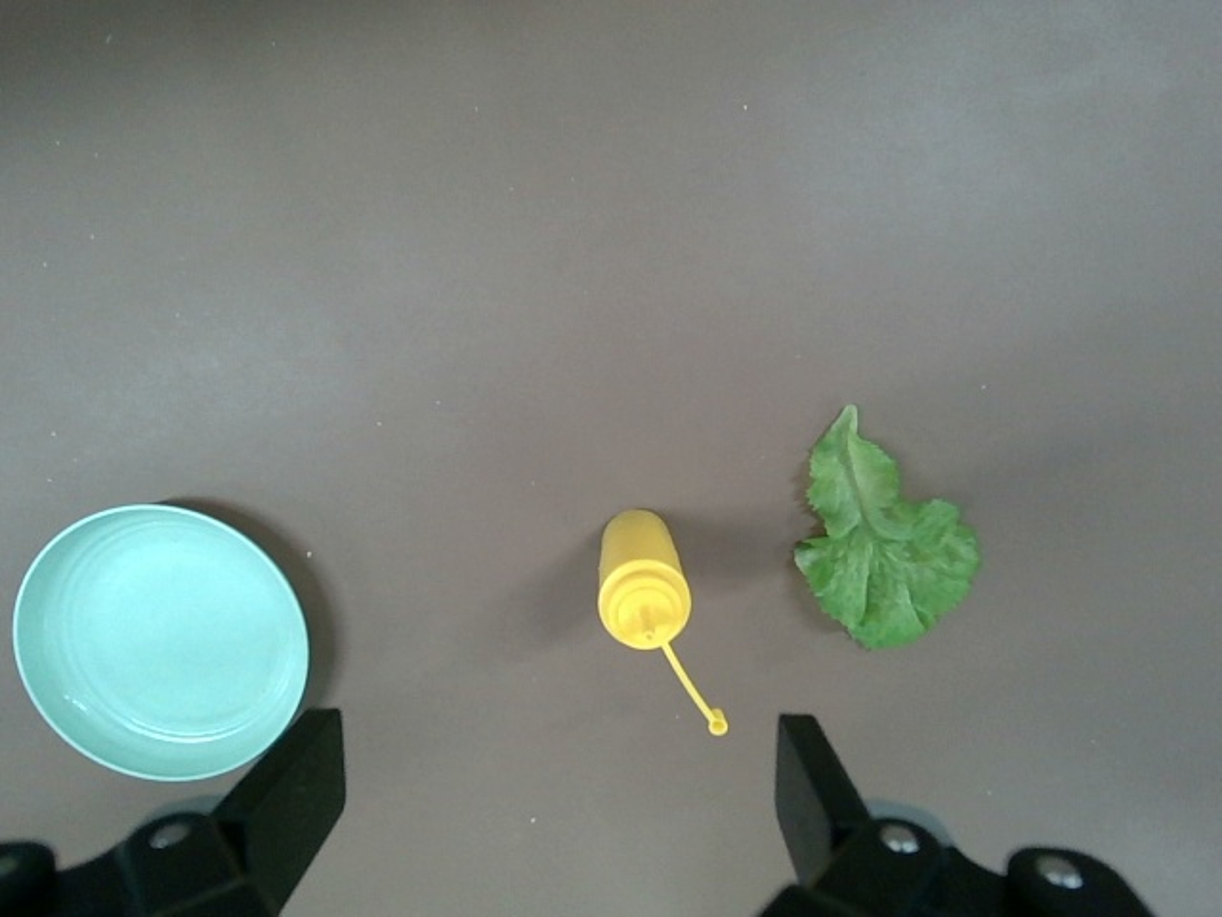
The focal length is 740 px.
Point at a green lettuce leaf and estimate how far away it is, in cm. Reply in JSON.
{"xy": [892, 564], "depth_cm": 51.4}
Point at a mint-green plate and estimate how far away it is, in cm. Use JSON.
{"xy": [163, 648], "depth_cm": 51.9}
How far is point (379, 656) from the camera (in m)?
0.528
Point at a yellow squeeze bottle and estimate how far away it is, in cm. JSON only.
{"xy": [642, 587], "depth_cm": 36.9}
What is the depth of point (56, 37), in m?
0.464
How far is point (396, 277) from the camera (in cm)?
48.8
